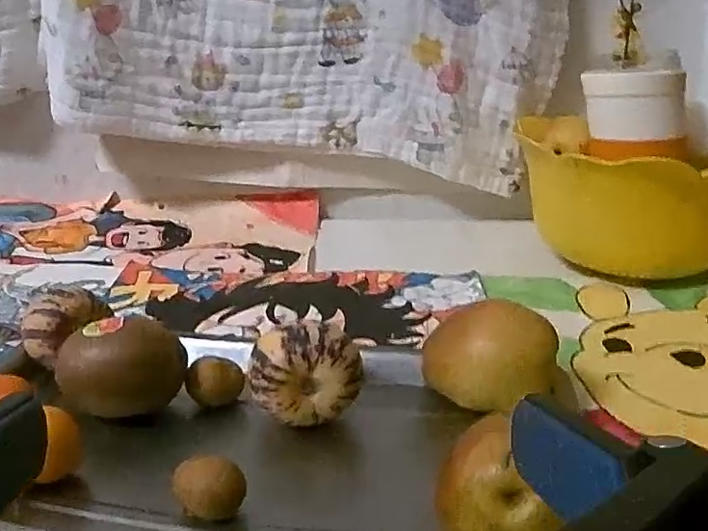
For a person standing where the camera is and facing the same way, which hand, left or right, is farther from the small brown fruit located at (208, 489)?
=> right
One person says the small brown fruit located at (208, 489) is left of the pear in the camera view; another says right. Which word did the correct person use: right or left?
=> left
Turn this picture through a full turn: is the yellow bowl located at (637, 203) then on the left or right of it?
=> right
